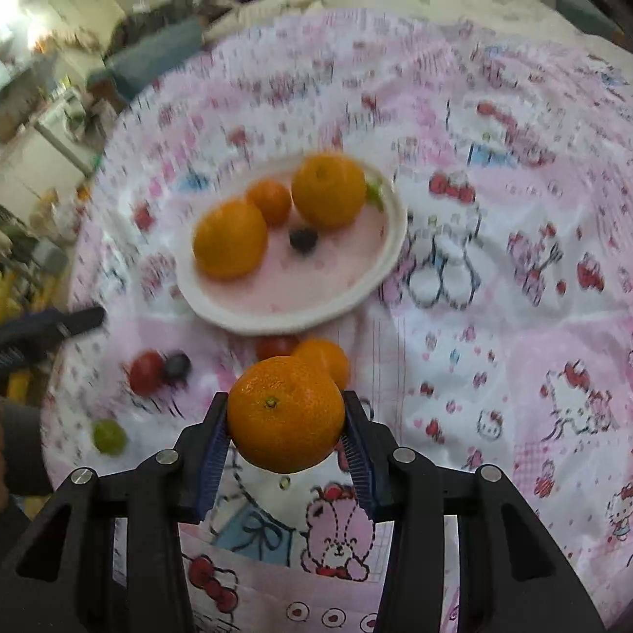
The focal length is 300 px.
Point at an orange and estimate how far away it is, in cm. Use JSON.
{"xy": [285, 407], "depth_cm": 9.4}
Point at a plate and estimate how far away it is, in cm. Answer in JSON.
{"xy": [296, 291], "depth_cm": 23.0}
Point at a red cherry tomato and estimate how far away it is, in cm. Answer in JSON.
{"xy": [147, 379], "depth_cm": 21.7}
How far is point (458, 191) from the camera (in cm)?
20.2
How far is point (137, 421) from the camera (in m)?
0.223
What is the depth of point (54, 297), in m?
1.131
